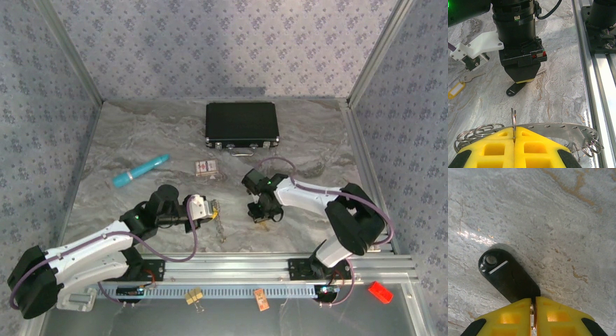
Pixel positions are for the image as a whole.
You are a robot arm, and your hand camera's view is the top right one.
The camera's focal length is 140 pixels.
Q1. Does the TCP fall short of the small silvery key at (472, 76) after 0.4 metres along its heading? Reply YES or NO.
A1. NO

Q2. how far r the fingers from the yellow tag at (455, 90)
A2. Around 24.6 centimetres

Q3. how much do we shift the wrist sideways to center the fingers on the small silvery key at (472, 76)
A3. Left 9.7 centimetres

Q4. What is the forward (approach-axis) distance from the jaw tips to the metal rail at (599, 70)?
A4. Around 19.3 centimetres

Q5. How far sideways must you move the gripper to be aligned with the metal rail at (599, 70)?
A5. Right 17.4 centimetres

